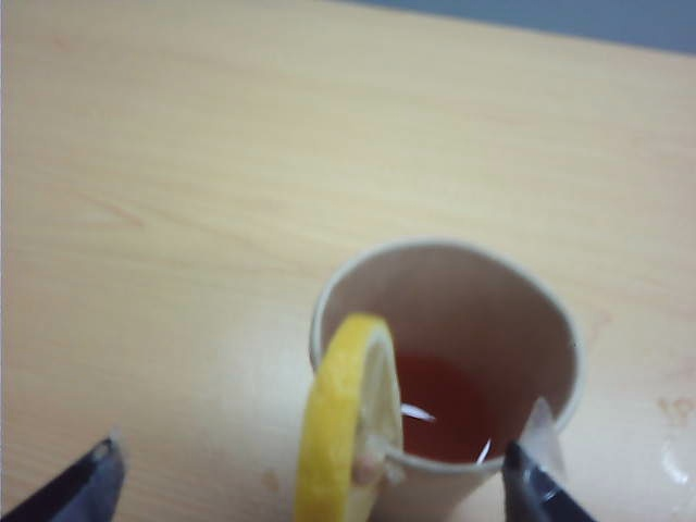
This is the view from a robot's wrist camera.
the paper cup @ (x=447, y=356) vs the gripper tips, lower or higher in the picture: higher
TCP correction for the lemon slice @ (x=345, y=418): right: 7 millimetres / up: 10 millimetres
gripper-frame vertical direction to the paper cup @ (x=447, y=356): down
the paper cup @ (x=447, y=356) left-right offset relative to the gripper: right: 43 millimetres
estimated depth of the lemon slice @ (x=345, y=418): 91 millimetres
